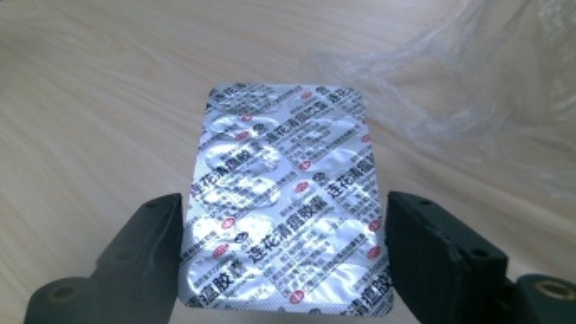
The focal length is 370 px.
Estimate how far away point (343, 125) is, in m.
0.12
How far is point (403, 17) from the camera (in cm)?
29.2
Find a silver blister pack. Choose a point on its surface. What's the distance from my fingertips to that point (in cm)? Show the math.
Where the fingertips would meet: pixel (281, 217), depth: about 11.2 cm
Silver blister pack: pixel (284, 252), depth: about 9.0 cm
Ahead = object depth - fingertip depth = 9.0 - 11.2 = -2.2 cm
Right of the fingertips: about -0.1 cm
Down from the fingertips: about 0.7 cm
Straight-line distance = sqrt(ahead^2 + right^2 + down^2) = sqrt((-2.2)^2 + (-0.1)^2 + 0.7^2) = 2.3 cm
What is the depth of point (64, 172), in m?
0.24
